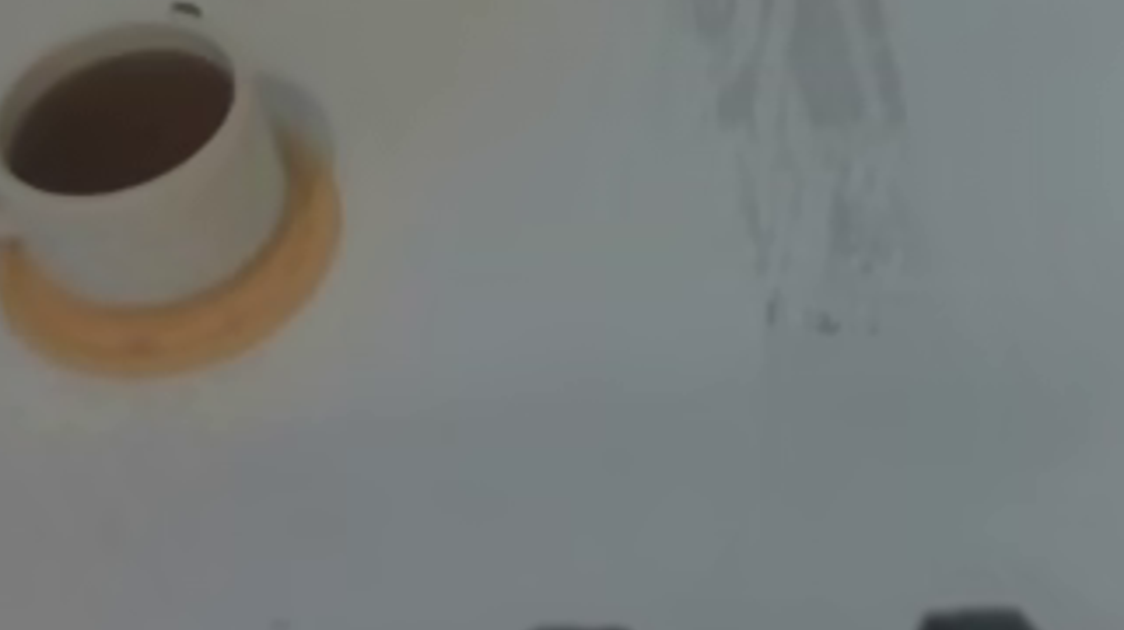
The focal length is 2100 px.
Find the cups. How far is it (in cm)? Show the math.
Pixel: (124, 162)
Edge pixels: (26, 251), (253, 80)
Size in the image = sqrt((253 - 26)**2 + (251 - 80)**2) = 284 px
Actual size ~ 5.4 cm
Distance from the camera = focal length * actual size / size in the image = 2100 * 5.4 / 284 = 39.9 cm
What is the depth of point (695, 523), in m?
0.388
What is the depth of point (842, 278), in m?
0.422
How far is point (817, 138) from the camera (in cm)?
44.8
